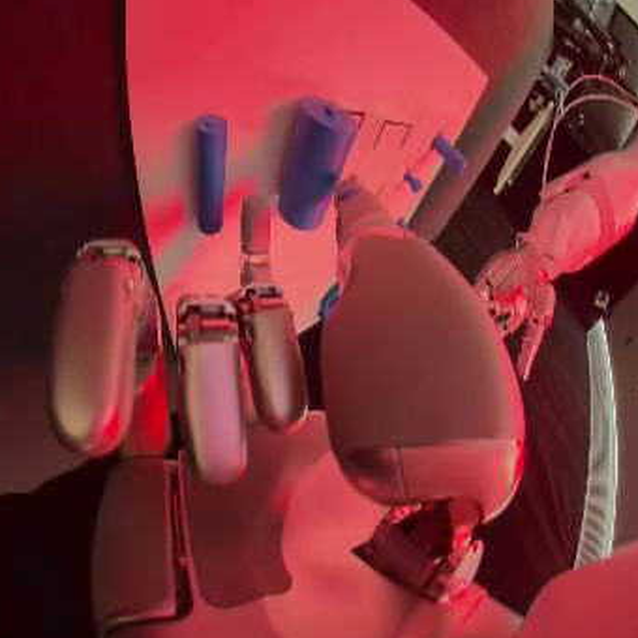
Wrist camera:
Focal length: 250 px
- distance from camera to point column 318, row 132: 0.11 m
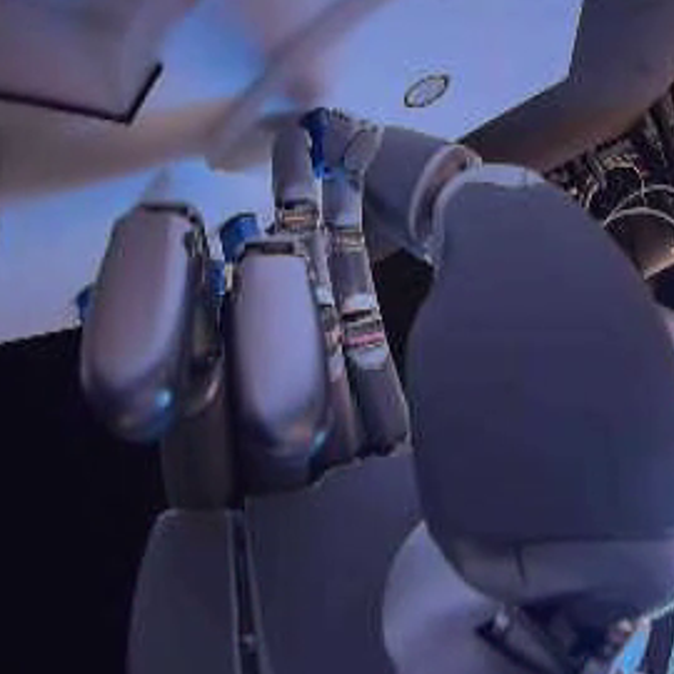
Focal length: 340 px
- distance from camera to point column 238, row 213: 0.18 m
